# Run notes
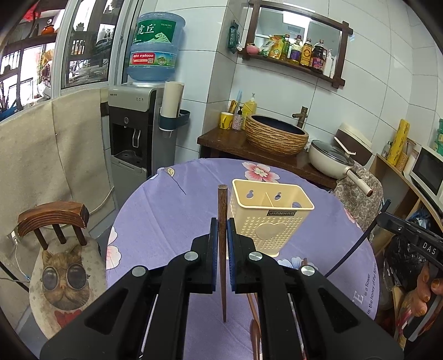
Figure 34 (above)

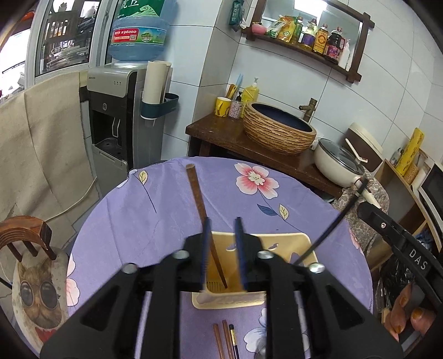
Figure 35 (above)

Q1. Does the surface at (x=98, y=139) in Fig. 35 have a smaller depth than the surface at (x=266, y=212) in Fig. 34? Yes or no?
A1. No

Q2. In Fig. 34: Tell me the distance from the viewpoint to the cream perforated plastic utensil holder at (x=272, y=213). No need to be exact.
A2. Approximately 0.25 m

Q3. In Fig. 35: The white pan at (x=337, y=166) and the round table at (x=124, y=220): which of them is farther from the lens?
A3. The white pan

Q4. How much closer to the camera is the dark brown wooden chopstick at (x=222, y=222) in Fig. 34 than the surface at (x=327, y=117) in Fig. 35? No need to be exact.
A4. 0.77 m

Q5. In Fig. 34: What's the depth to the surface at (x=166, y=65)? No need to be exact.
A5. Approximately 0.66 m

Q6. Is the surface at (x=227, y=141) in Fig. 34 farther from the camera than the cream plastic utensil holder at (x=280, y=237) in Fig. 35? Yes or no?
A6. Yes

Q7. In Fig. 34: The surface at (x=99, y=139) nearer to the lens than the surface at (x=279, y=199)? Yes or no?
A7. No

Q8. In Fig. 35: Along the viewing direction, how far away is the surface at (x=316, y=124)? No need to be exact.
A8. Approximately 0.94 m

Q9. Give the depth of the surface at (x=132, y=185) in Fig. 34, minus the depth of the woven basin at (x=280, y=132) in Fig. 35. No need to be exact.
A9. 0.26 m

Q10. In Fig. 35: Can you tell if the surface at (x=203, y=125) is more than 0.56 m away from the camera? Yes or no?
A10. Yes

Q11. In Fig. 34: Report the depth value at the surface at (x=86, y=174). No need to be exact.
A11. Approximately 0.74 m

